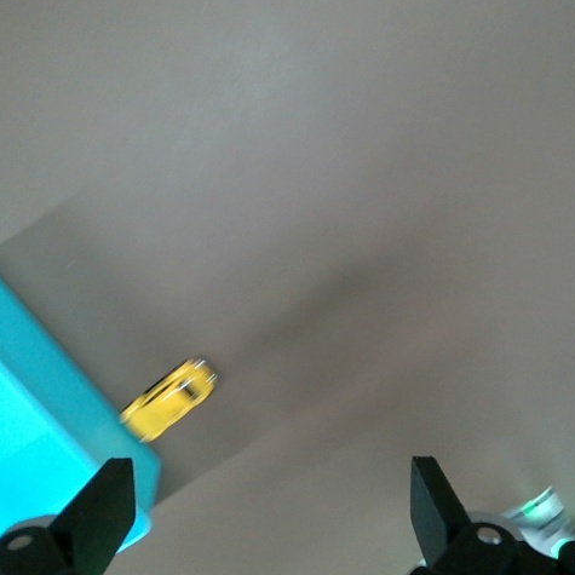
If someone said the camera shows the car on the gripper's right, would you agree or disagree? Disagree
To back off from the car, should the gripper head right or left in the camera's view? Right
